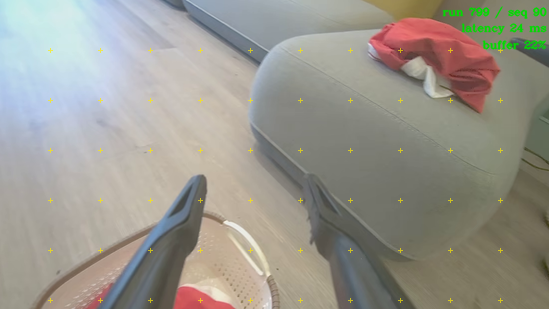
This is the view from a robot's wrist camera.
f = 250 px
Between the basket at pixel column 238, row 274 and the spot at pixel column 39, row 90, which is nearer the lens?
basket at pixel column 238, row 274
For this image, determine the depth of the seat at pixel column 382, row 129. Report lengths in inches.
18
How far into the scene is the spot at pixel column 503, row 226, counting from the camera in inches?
33
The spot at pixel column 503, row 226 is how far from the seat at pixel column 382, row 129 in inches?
29
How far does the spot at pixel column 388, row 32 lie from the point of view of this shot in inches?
20
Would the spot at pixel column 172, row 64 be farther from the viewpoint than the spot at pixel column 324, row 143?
Yep.
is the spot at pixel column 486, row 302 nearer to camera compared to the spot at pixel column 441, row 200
Nope.
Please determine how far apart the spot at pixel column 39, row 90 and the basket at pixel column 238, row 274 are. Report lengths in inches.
36
